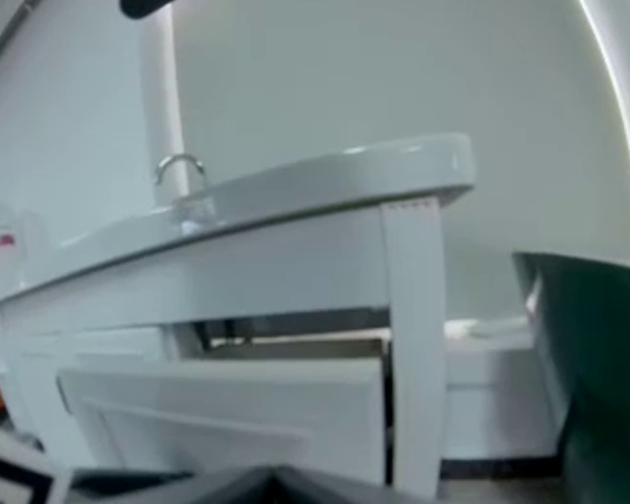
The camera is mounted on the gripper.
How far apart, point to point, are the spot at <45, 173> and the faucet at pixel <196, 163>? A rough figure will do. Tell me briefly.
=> About 41 in.
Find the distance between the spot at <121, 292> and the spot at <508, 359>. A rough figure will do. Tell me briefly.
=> They're about 33 in apart.
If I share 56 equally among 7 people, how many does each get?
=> 8 each
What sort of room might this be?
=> a bathroom or washroom
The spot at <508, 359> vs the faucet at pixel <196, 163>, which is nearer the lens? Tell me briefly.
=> The closer one is the spot at <508, 359>.
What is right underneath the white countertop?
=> a white cabinet with a drawer
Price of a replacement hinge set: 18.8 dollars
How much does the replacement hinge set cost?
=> 18.8 dollars
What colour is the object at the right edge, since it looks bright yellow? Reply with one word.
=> Green
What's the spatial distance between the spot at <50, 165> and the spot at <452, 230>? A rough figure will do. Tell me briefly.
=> About 66 in.
